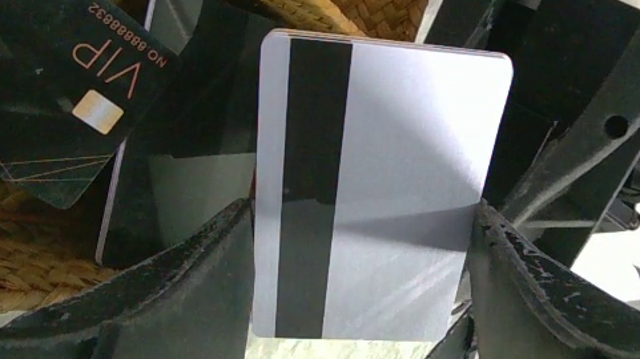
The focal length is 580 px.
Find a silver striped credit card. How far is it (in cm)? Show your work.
Pixel: (378, 109)
Edges: (256, 182), (477, 201)
Apparent size = sqrt((477 - 256)^2 + (201 - 182)^2) = 222 px
Actual size: about 5.4 cm
Depth = focal length * actual size / apparent size = 580 * 5.4 / 222 = 14.1 cm
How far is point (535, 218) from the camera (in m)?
0.193
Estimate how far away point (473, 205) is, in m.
0.143
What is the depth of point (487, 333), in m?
0.116
